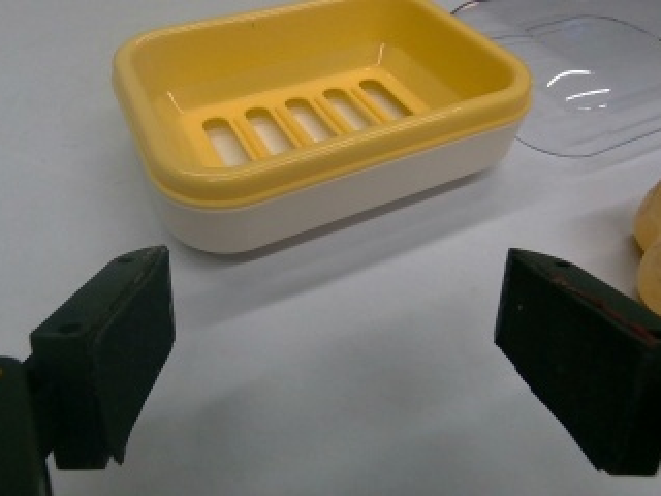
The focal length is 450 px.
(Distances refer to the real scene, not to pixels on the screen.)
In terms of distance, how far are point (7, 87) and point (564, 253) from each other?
0.24m

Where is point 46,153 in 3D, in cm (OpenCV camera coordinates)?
(-11.2, -3.7, 16.6)

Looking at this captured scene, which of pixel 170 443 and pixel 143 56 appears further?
pixel 143 56

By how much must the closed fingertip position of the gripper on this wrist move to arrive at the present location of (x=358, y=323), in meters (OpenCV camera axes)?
(0.008, 0.014, 0.017)

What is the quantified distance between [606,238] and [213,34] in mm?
158

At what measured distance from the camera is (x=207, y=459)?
104 mm

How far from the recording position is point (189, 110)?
171mm

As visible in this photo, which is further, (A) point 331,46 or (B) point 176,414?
(A) point 331,46

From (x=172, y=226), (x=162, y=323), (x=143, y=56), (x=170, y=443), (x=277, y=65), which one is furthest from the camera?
(x=277, y=65)

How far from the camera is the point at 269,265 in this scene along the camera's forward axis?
0.462 ft

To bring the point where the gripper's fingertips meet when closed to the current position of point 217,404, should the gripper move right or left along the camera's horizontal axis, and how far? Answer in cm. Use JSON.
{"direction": "left", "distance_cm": 2.8}

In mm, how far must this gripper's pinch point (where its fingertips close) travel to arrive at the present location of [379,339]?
27

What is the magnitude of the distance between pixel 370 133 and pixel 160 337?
80mm

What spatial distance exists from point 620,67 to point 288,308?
0.22 metres

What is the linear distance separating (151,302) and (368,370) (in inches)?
2.52

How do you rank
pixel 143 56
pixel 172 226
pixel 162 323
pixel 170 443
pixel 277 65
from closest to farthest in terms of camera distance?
pixel 162 323, pixel 170 443, pixel 172 226, pixel 143 56, pixel 277 65

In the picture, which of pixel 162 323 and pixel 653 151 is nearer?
pixel 162 323

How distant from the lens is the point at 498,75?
16.1 cm

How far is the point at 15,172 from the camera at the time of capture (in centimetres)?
15.9

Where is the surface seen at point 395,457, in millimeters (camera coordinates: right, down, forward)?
(15, 50, 108)

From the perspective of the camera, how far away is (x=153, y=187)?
0.12 meters

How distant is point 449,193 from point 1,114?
189 mm

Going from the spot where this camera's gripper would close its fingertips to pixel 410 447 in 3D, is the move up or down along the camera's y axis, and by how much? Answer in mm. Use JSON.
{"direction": "down", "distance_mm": 41}

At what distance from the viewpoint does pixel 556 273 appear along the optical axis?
85mm

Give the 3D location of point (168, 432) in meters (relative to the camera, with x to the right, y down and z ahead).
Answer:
(-0.040, 0.045, 0.107)

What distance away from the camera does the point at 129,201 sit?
0.15 meters

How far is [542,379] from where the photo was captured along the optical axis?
8.6 centimetres
